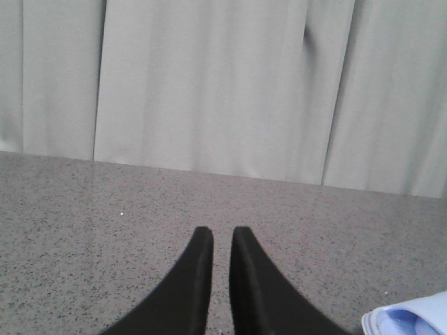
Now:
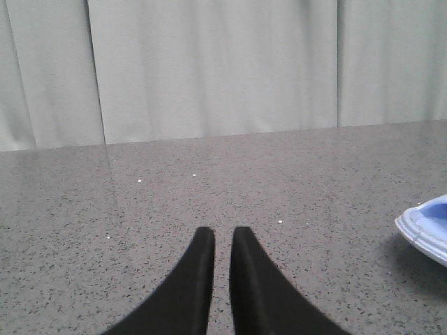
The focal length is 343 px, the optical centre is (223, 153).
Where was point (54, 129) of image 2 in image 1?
[45, 136]
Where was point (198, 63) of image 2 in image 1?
[200, 99]
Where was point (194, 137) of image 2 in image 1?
[182, 168]
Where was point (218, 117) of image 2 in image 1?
[210, 154]
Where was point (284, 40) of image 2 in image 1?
[286, 95]
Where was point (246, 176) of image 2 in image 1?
[227, 228]
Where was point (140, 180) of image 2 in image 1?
[122, 211]
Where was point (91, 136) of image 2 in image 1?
[80, 149]
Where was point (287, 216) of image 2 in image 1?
hidden
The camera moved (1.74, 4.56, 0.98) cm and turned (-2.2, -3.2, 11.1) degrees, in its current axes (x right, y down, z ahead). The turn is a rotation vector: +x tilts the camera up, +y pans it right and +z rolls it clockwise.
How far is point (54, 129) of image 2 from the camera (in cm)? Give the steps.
Match in image 1: (45, 136)
Lens distortion: small
Without the rotation = (45, 136) rotated by (2.2, 3.2, -11.1) degrees = (67, 155)
Parallax in y = 155 - 129 = 26 px
Pixels from centre = 155 - 153 = 2 px
Depth = (focal length * move down - pixels from centre * move ahead) / parallax = (343 * 4.56 - 2 * 0.98) / 26 = (1564.08 - 1.96) / 26 = 1562.12 / 26 = 60.1 cm
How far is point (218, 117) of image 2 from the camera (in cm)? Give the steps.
Match in image 1: (210, 154)
Lens distortion: small
Without the rotation = (210, 154) rotated by (2.2, 3.2, -11.1) degrees = (228, 142)
Parallax in y = 142 - 117 = 25 px
Pixels from centre = 142 - 153 = -11 px
Depth = (focal length * move down - pixels from centre * move ahead) / parallax = (343 * 4.56 - (-11) * 0.98) / 25 = (1564.08 - (-10.78)) / 25 = 1574.86 / 25 = 63.0 cm
